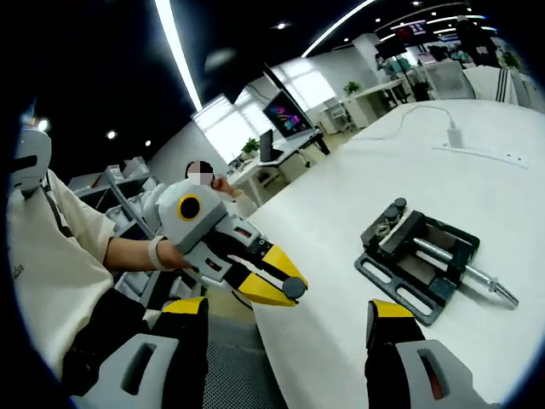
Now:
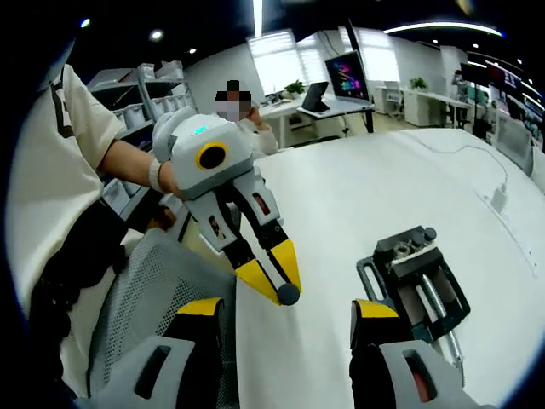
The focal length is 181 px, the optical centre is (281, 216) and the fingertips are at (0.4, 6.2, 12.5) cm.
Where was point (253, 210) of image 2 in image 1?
[238, 239]
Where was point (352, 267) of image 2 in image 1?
[352, 270]
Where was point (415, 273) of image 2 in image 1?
[404, 242]
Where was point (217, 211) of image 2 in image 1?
[210, 253]
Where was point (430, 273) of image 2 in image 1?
[421, 235]
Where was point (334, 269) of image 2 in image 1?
[340, 279]
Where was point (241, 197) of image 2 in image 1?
[225, 235]
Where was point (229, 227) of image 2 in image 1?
[223, 260]
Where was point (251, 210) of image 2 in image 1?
[236, 240]
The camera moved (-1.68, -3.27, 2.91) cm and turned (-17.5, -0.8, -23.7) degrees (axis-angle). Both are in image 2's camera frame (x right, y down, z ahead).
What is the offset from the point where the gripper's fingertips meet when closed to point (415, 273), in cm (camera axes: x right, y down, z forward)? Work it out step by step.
Same point in image 1: (404, 242)
Lens distortion: noticeable, but triangulation still works here
Without the rotation = (404, 242) rotated by (17.5, 0.8, 23.7) degrees = (394, 235)
Parallax in y = 235 - 273 = -38 px
Pixels from centre = 235 - 216 = 19 px
Depth = (focal length × move down - pixels from centre × move ahead) / parallax = (181 × (-3.27) - 19 × 2.91) / (-38) = (-591.87 - 55.29) / (-38) = -647.16 / (-38) = 17.0 cm
Right of the camera ≈ 16.4 cm
Down from the camera ≈ 7.1 cm
From the fingertips = (right, down, depth) - fingertips = (16.4, 7.1, 17.0) - (0.4, 6.2, 12.5) = (16.0, 0.9, 4.5) cm
Would the fingertips close on that exact spot? no
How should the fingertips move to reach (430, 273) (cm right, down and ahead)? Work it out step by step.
Same point in image 1: (421, 235)
Lens distortion: noticeable, but triangulation still works here
Without the rotation = (421, 235) rotated by (17.5, 0.8, 23.7) degrees = (412, 235)
Parallax in y = 235 - 273 = -38 px
Pixels from centre = 235 - 216 = 19 px
Depth = (focal length × move down - pixels from centre × move ahead) / parallax = (181 × (-3.27) - 19 × 2.91) / (-38) = (-591.87 - 55.29) / (-38) = -647.16 / (-38) = 17.0 cm
Right of the camera ≈ 19.7 cm
Down from the camera ≈ 7.7 cm
From the fingertips = (right, down, depth) - fingertips = (19.7, 7.7, 17.0) - (0.4, 6.2, 12.5) = (19.3, 1.5, 4.5) cm
Would the fingertips close on that exact spot? no
